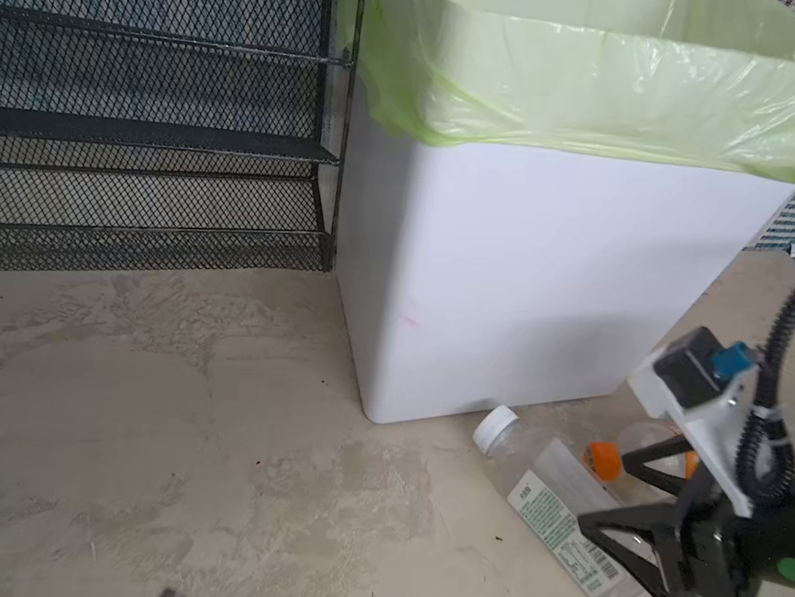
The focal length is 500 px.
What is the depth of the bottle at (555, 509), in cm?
40.1
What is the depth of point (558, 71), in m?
0.23
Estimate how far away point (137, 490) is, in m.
0.36
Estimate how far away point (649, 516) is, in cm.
29.0
